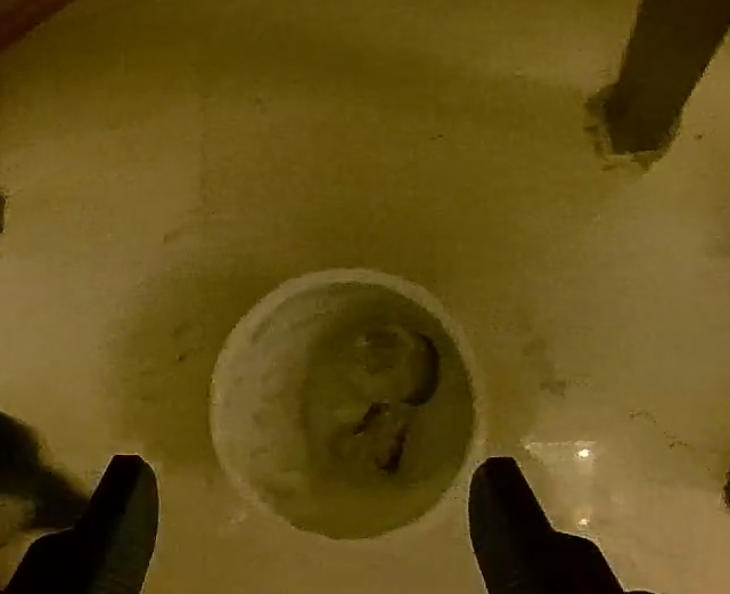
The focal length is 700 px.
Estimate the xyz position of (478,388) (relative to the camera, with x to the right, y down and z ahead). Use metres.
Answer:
(0.072, 0.057, 0.435)

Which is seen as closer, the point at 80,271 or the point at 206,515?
the point at 206,515

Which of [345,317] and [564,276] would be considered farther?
[564,276]

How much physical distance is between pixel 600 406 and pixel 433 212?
0.750 feet

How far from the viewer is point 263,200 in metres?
0.665

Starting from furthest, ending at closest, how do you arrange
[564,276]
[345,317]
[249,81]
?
[249,81] > [564,276] > [345,317]

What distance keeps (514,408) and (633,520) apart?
151 mm

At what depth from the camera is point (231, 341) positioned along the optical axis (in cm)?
47.6

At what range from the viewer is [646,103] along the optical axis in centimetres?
49.5

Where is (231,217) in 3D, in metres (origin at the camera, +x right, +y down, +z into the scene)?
(-0.129, -0.078, 0.669)

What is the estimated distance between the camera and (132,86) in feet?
2.332

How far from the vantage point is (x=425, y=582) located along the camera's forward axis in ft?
1.954

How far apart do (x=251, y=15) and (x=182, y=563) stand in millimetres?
567

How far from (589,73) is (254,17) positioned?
0.346 metres

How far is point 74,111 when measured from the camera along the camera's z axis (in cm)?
72.2

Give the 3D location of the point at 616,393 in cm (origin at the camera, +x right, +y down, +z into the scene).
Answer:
(22.2, 8.4, 58.4)

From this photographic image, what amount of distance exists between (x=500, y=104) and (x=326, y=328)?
10.59 inches

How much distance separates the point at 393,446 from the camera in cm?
56.8

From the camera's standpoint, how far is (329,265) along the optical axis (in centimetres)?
64.5

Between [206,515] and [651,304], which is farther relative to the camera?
[206,515]

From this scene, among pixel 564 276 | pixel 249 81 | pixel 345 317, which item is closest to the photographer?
pixel 345 317

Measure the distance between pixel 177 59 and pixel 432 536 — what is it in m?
0.546

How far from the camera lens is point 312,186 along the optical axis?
2.154 feet
